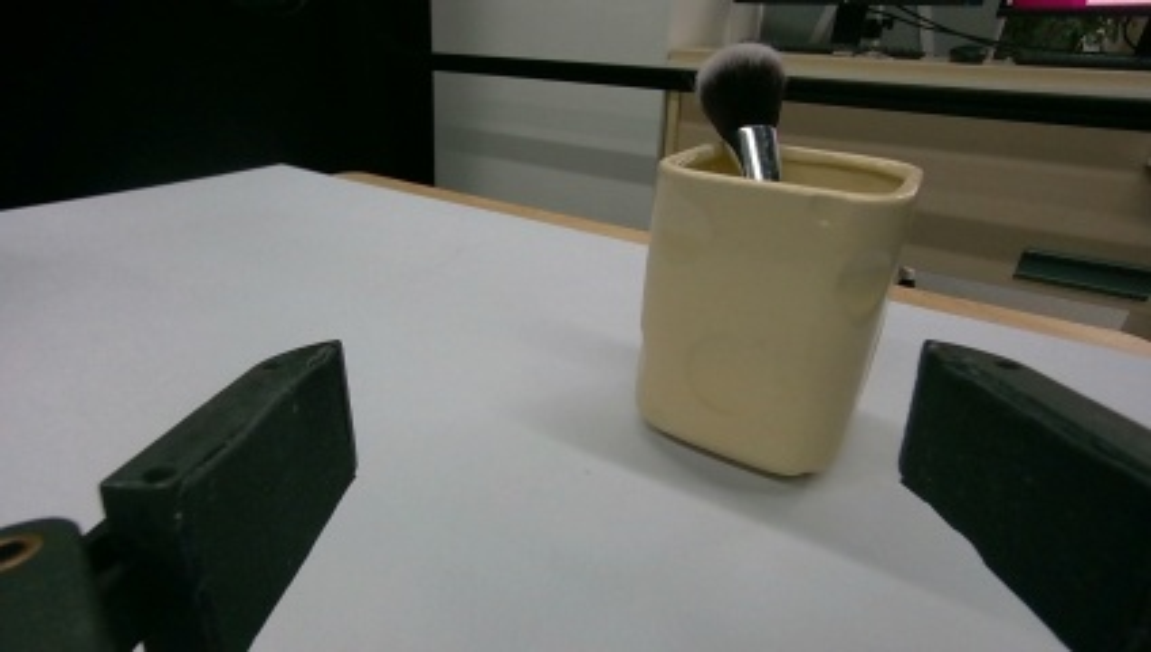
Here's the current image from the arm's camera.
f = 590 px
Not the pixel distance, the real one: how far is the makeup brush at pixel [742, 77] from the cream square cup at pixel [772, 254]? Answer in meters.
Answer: ~0.087 m
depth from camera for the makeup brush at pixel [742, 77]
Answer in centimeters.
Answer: ~22.9 cm
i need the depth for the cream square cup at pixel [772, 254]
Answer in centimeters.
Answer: ~18.3 cm
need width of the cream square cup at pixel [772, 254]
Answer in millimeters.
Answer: ~78 mm
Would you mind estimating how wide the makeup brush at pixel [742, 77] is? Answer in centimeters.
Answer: ~2.9 cm
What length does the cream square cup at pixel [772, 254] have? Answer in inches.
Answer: ~5.1 in
